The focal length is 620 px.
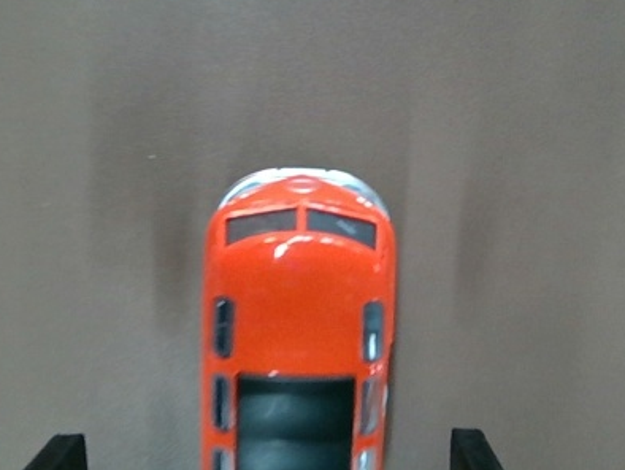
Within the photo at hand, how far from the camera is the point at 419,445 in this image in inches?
7.94

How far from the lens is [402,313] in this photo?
0.635 feet

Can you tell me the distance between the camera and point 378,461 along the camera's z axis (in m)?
0.152

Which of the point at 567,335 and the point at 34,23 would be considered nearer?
the point at 34,23

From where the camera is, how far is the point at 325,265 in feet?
0.458

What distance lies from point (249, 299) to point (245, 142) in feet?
0.199

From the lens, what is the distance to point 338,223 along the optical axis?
0.145 metres

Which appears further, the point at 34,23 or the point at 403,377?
the point at 403,377

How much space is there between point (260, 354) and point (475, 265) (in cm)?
8.2

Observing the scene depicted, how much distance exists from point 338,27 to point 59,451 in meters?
0.133

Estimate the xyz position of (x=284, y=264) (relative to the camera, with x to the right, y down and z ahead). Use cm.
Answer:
(-0.6, 0.7, 13.9)

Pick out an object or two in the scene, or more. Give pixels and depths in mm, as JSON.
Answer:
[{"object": "orange bus", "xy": [295, 415], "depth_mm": 143}]

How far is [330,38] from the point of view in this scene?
7.03 inches

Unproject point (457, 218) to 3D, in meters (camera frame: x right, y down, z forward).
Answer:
(0.044, -0.005, 0.189)

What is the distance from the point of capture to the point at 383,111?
18.3cm

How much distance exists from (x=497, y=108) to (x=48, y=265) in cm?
14.5

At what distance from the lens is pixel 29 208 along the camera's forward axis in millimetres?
185

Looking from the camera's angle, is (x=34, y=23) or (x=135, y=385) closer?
(x=34, y=23)
